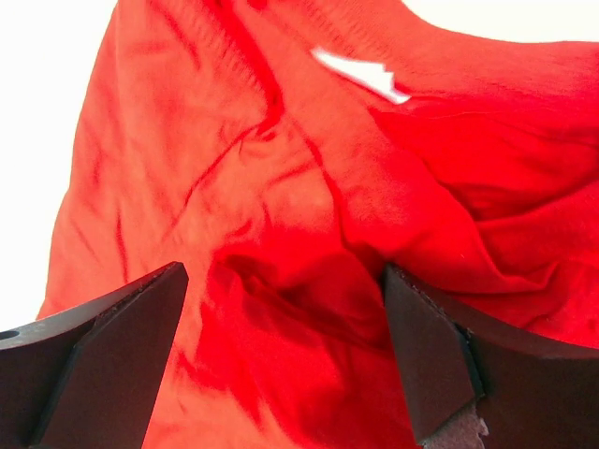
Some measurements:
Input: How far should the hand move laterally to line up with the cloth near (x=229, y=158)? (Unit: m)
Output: It's 0.024 m left.
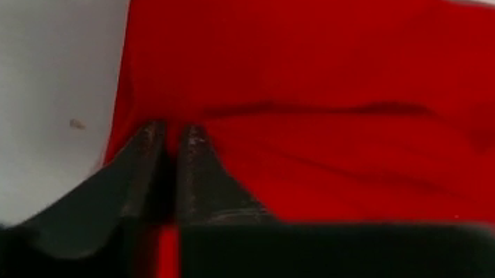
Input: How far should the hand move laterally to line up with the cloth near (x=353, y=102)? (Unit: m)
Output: It's 0.060 m right.
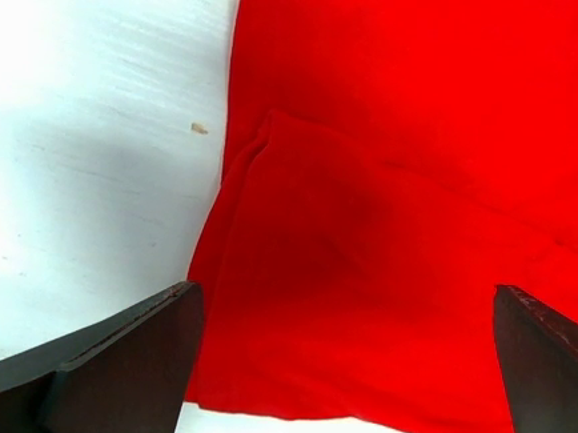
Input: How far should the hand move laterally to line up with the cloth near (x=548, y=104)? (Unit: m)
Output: It's 0.078 m right.
